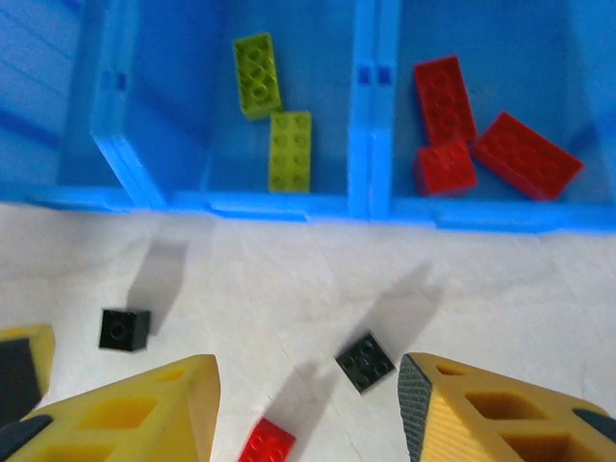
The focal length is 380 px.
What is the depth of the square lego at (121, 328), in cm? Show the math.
Actual size ≈ 3.7 cm
Edge pixels: (101, 326), (149, 332)
Size in pixels = √((149 − 101)² + (332 − 326)²) = 48 px
Depth = focal length × actual size / size in pixels = 380 × 3.7 / 48 = 29.3 cm
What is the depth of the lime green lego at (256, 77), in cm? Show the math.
Actual size ≈ 6.7 cm
Edge pixels: (250, 37), (263, 118)
Size in pixels = √((263 − 250)² + (118 − 37)²) = 82 px
Depth = focal length × actual size / size in pixels = 380 × 6.7 / 82 = 31.0 cm
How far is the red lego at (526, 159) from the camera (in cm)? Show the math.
Actual size ≈ 6.2 cm
Edge pixels: (486, 132), (565, 186)
Size in pixels = √((565 − 486)² + (186 − 132)²) = 96 px
Depth = focal length × actual size / size in pixels = 380 × 6.2 / 96 = 24.5 cm
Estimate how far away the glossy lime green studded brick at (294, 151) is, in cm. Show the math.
Actual size ≈ 3.1 cm
Edge pixels: (270, 151), (310, 152)
Size in pixels = √((310 − 270)² + (152 − 151)²) = 40 px
Depth = focal length × actual size / size in pixels = 380 × 3.1 / 40 = 29.4 cm
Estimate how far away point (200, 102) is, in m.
0.308
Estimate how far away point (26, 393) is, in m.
0.184
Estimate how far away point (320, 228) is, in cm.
30.3
